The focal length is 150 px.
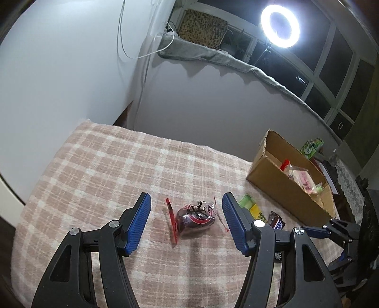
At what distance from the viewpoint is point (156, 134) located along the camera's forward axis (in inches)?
29.86

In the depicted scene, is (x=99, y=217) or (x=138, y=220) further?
(x=99, y=217)

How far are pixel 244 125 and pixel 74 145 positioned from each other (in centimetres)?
72.4

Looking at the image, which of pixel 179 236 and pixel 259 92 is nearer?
pixel 179 236

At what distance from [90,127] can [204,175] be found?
229mm

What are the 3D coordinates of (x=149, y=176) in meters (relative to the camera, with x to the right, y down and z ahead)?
(-0.054, 0.027, 0.204)

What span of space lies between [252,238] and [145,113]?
2.310 feet

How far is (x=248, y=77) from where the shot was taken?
0.54 metres

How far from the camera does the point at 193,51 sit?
47.3 cm

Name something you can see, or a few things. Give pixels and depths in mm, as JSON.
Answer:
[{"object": "red-and-dark wrapped snack", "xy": [195, 217], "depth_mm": 151}, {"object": "checked cloth", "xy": [106, 171], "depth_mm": 186}]

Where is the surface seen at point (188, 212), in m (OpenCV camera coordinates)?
(0.002, 0.061, 0.153)

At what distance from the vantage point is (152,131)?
2.443 ft

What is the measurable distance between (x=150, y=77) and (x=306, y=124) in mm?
925

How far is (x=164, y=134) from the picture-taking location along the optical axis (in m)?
0.76

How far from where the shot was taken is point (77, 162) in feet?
0.57

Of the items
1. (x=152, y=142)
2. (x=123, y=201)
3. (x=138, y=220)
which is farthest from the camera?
(x=152, y=142)

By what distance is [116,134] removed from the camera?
238mm

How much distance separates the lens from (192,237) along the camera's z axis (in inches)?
6.27
